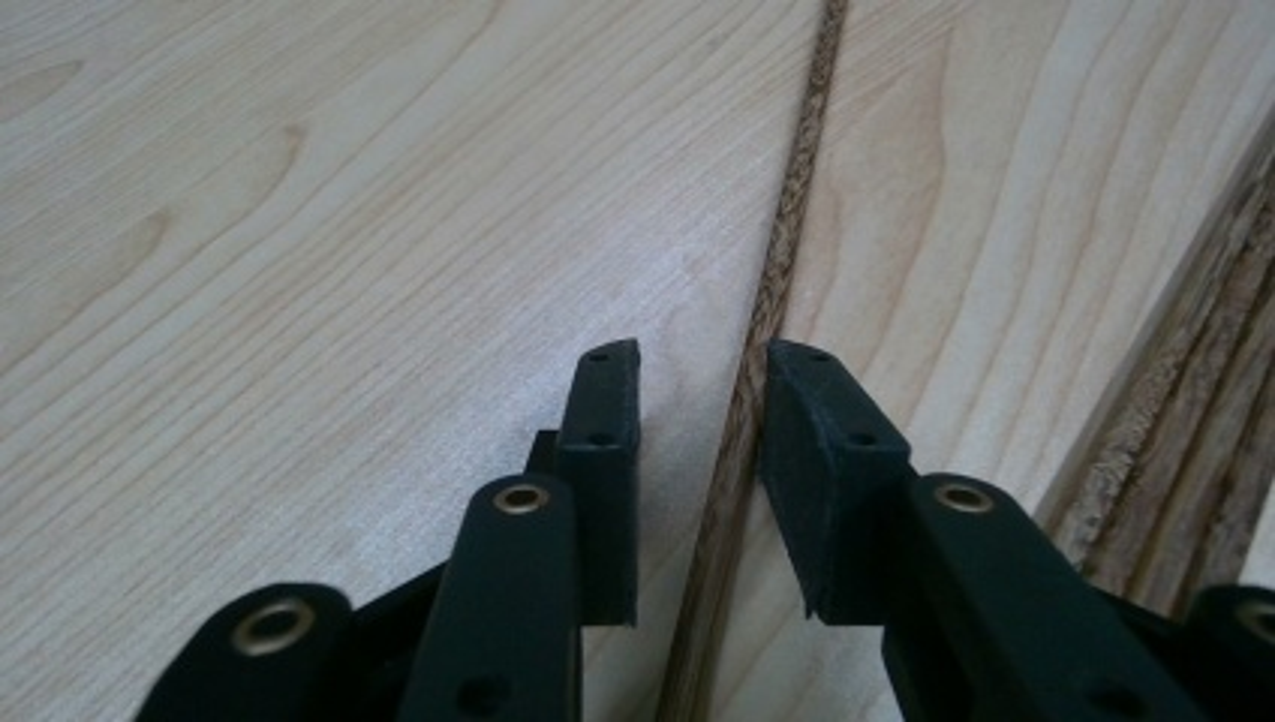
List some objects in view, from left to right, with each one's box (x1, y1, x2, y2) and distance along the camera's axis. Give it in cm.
thin brown wooden strip: [659, 0, 848, 719]; 9.5 cm
thin brown wooden strip: [1043, 114, 1275, 614]; 10.3 cm

